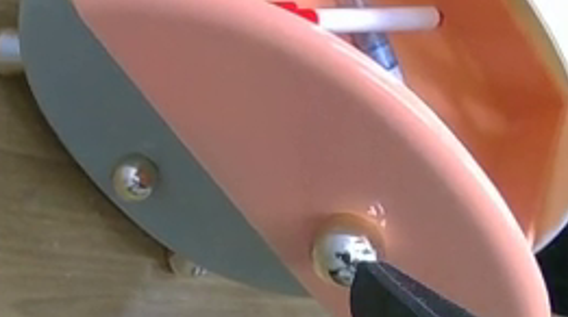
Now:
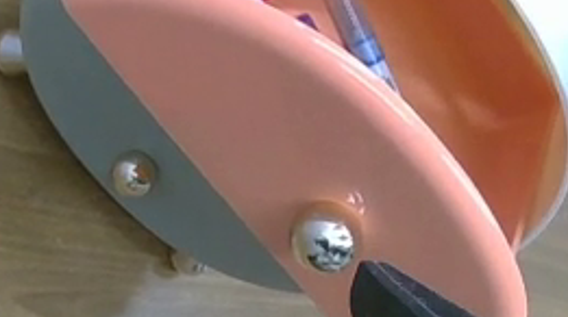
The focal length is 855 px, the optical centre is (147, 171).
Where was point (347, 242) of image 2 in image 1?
[370, 256]
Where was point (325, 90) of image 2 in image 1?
[352, 103]
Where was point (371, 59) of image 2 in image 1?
[387, 64]
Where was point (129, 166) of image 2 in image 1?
[130, 170]
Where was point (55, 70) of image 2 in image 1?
[55, 72]
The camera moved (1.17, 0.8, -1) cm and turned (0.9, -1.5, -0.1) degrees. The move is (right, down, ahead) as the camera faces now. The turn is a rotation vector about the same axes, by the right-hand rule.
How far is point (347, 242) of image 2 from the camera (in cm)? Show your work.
Match in image 1: (370, 256)
Lens distortion: small
Corrected for the turn = (370, 256) rotated by (-0.9, 1.5, 0.1) degrees = (394, 271)
Parallax in x = 394 - 347 = 47 px
Pixels from centre = 394 - 147 = 247 px
Depth = (focal length · move right - pixels from centre · move ahead) / parallax = (855 · 1.17 - 247 · (-1)) / 47 = (1000.35 - (-247)) / 47 = 1247.35 / 47 = 26.5 cm
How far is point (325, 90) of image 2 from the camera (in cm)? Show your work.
Match in image 1: (352, 103)
Lens distortion: small
Corrected for the turn = (352, 103) rotated by (-0.9, 1.5, 0.1) degrees = (376, 116)
Parallax in x = 376 - 325 = 51 px
Pixels from centre = 376 - 147 = 229 px
Depth = (focal length · move right - pixels from centre · move ahead) / parallax = (855 · 1.17 - 229 · (-1)) / 51 = (1000.35 - (-229)) / 51 = 1229.35 / 51 = 24.1 cm
